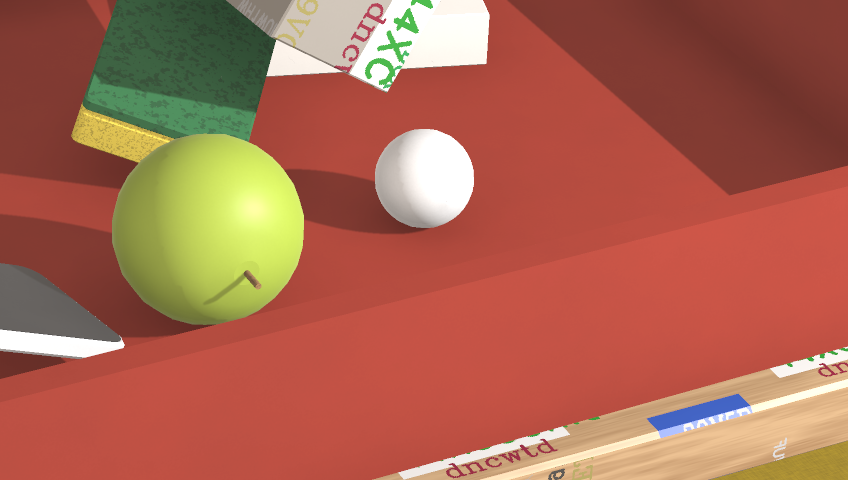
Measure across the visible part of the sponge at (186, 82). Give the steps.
Actual size ≈ 6.7 cm
Edge pixels: (99, 54), (257, 106)
Apparent size = √((257 − 99)² + (106 − 54)²) = 166 px
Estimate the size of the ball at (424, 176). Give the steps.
Actual size ≈ 3.9 cm
Edge pixels: (424, 129), (424, 227)
Apparent size = 227 − 129 = 98 px
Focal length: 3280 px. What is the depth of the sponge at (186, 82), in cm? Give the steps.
Distance = focal length × actual size / apparent size = 3280 × 6.7 / 166 = 132.4 cm
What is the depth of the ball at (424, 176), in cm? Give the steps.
Distance = focal length × actual size / apparent size = 3280 × 3.9 / 98 = 130.5 cm
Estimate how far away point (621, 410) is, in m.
1.23
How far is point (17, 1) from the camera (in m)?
1.47
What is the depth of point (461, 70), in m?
1.43
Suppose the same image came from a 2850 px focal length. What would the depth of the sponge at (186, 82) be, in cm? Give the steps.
Distance = focal length × actual size / apparent size = 2850 × 6.7 / 166 = 115.0 cm
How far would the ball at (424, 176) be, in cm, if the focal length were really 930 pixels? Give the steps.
Distance = focal length × actual size / apparent size = 930 × 3.9 / 98 = 37.0 cm
